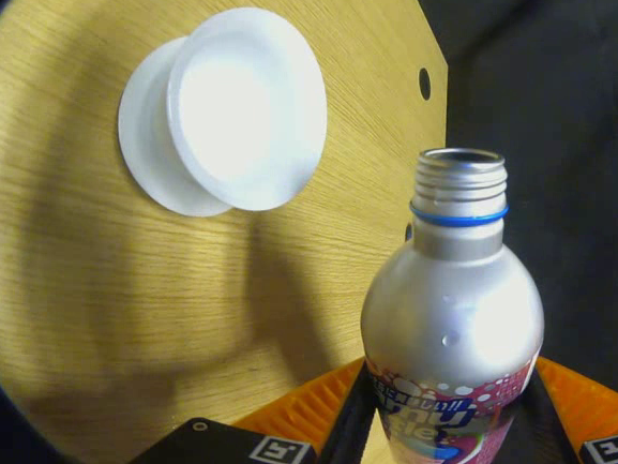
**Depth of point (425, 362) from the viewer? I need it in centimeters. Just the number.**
8.3

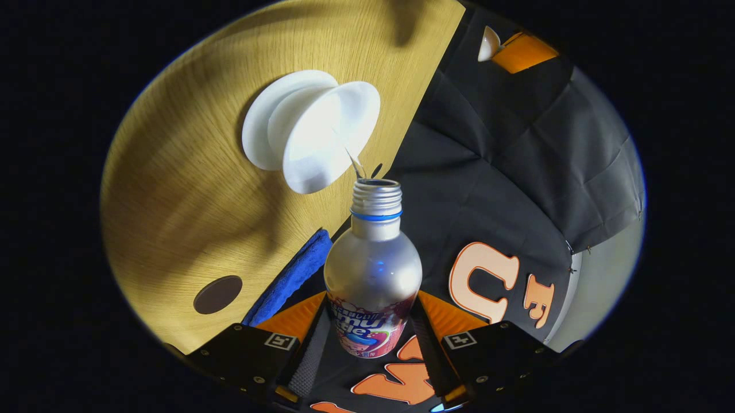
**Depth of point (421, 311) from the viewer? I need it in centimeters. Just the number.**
9.4

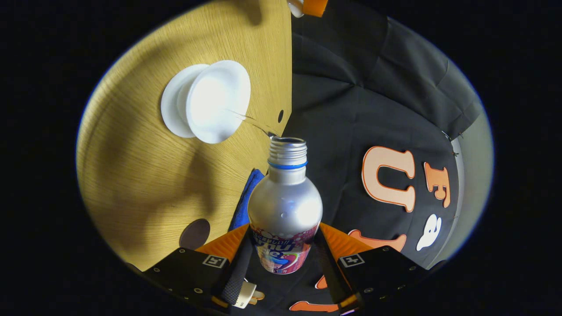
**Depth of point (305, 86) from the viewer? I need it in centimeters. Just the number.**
55.4

